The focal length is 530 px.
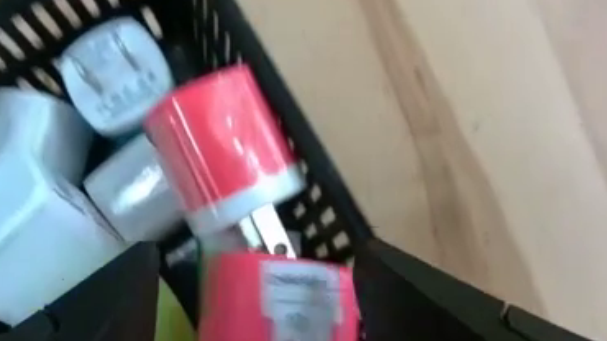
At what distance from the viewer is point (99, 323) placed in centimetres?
6.7

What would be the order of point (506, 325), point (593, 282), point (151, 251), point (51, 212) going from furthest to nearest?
point (593, 282)
point (51, 212)
point (151, 251)
point (506, 325)

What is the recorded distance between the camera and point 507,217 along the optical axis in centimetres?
18.3

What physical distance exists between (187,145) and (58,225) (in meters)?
0.040

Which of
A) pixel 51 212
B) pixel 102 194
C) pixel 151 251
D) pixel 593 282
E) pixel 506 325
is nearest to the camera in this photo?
pixel 506 325

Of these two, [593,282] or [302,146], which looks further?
[593,282]

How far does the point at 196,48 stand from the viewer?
182 mm

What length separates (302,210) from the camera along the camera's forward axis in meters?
0.150

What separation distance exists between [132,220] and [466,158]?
11.1 cm

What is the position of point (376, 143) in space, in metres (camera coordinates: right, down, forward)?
(0.024, -0.009, 0.187)

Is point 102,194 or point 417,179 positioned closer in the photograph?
point 102,194

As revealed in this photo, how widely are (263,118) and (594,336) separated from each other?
127 millimetres

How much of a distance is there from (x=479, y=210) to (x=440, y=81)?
4.6 cm

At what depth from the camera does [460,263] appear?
0.590 feet

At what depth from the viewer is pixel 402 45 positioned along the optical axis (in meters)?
0.194

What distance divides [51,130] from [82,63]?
0.022m

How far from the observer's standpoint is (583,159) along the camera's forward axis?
0.614ft

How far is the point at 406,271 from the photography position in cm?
9.0

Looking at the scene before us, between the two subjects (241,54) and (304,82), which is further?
(304,82)

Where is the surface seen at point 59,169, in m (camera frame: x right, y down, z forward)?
(-0.071, 0.000, 0.148)

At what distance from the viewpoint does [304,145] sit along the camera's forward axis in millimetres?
130

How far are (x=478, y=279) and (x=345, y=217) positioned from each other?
0.072 meters

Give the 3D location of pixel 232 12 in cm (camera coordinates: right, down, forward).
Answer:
(-1.9, -4.0, 13.5)
